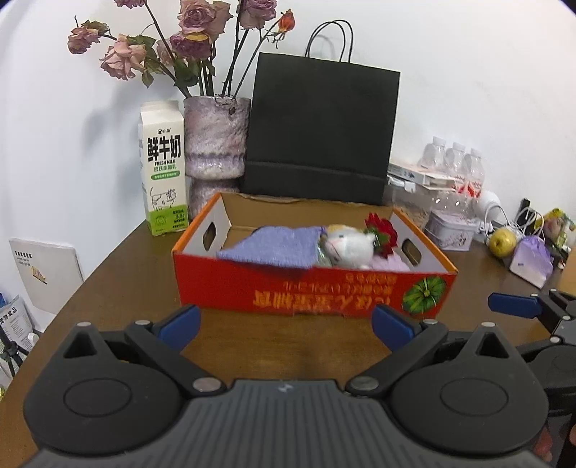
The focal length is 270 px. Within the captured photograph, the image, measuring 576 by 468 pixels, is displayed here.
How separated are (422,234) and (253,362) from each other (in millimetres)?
292

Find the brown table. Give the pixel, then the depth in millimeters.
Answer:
[137,274], 327 millimeters

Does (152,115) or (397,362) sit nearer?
(397,362)

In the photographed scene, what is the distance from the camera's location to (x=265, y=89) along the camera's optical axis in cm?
39.3

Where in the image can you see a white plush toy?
[347,245]

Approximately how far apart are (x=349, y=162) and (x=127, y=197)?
513 mm

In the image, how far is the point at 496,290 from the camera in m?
0.361

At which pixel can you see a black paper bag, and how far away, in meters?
[320,130], 0.421 meters

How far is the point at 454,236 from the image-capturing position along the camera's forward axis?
476 millimetres

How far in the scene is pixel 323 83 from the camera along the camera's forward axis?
388mm

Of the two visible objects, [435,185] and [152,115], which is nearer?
[152,115]

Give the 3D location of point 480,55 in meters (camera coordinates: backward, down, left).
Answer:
(-0.411, -0.458, -0.483)

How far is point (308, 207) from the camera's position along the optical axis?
0.463 meters

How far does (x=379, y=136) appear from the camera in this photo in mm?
414

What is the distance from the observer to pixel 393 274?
0.263m

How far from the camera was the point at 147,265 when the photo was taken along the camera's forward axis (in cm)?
34.9

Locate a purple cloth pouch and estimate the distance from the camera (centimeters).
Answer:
[274,245], 29.1 centimeters

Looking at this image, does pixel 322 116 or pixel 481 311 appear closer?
pixel 481 311

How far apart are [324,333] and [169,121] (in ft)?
1.239

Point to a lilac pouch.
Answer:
(531,257)

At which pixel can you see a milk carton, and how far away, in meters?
[164, 169], 0.394 meters

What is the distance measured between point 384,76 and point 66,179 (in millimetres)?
787

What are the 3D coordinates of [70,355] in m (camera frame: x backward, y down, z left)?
(-0.062, 0.039, 0.072)
